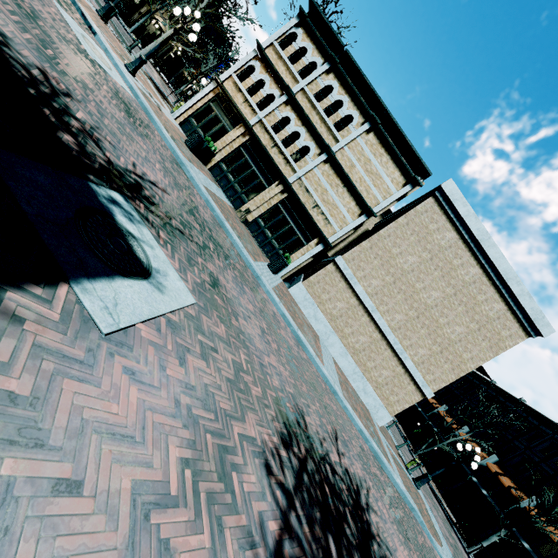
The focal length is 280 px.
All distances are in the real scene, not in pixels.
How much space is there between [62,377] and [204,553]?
1.64m

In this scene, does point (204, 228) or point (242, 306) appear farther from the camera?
point (204, 228)

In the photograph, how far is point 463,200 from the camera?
48.1 feet

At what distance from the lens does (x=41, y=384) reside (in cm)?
175

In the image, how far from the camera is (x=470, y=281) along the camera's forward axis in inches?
594

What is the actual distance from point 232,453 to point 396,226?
1489 cm

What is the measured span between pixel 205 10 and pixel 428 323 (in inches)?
828

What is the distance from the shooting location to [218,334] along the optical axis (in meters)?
4.48

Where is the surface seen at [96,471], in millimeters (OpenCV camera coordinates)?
(-1135, 1195, 1734)

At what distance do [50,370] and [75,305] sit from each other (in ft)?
2.15

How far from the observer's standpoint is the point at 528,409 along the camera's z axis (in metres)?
30.9

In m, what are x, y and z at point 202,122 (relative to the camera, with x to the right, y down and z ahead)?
(-4.41, -9.05, 16.12)

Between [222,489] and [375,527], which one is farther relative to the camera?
[375,527]

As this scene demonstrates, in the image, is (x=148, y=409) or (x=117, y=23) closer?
(x=148, y=409)

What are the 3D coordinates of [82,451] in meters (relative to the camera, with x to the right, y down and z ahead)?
(-1.22, 1.07, 1.73)

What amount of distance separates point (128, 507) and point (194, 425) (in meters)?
1.00

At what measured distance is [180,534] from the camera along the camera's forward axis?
6.45 feet

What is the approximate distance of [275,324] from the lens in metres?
8.44

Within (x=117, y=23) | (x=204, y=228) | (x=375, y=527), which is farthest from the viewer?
(x=117, y=23)

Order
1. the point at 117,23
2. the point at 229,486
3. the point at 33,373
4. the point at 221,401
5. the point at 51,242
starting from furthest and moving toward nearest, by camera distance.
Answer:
1. the point at 117,23
2. the point at 221,401
3. the point at 229,486
4. the point at 51,242
5. the point at 33,373

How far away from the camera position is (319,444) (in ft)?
18.5

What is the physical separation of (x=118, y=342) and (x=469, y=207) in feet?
56.5

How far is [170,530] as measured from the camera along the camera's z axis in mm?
1923
